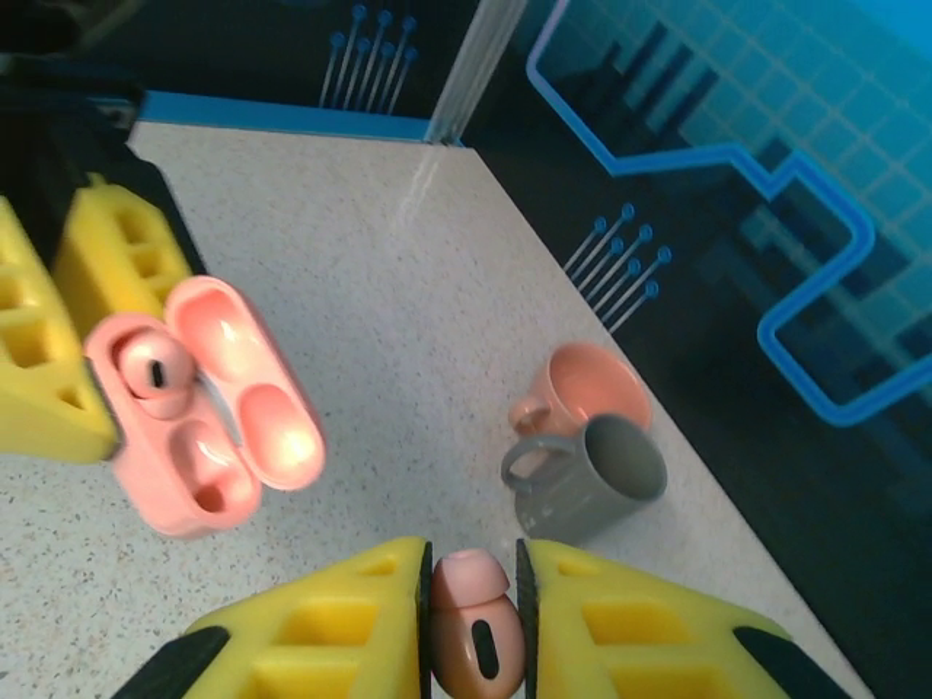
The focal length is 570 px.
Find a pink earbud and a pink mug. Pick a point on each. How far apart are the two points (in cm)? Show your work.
Pink earbud: pixel (153, 363), depth ≈ 13.4 cm
Pink mug: pixel (584, 382), depth ≈ 58.6 cm
Gap across the image ≈ 19.6 cm
Depth gap = 58.6 − 13.4 = 45.2 cm
Distance = √(gap across the image² + depth gap²) = √(19.6² + 45.2²) = 49.3 cm
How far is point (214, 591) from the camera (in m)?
0.369
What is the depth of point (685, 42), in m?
0.620
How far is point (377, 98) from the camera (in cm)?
83.2
